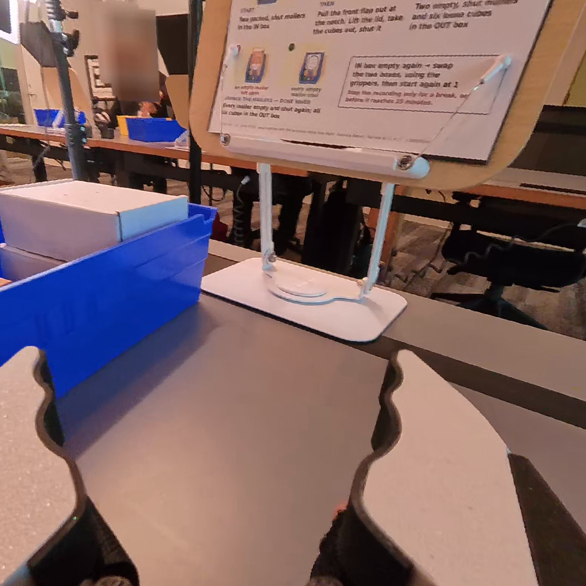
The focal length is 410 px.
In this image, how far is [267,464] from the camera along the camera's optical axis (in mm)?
250

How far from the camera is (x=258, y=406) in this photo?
305 mm

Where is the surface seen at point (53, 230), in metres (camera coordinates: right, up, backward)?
(-0.224, 0.057, -0.362)

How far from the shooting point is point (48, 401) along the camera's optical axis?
0.084 m

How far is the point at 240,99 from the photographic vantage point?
481mm

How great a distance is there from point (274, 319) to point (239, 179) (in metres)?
1.569

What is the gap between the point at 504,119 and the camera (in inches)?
15.08

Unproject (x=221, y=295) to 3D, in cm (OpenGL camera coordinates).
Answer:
(-8.9, -0.6, -48.2)

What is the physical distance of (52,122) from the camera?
279.0cm

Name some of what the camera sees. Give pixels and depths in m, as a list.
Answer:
- grey table [233,450]: 0.256 m
- blue bin [101,291]: 0.286 m

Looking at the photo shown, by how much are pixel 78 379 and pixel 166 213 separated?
18.3 centimetres

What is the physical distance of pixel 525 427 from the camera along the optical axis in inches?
13.36

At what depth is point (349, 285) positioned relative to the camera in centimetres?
56.3
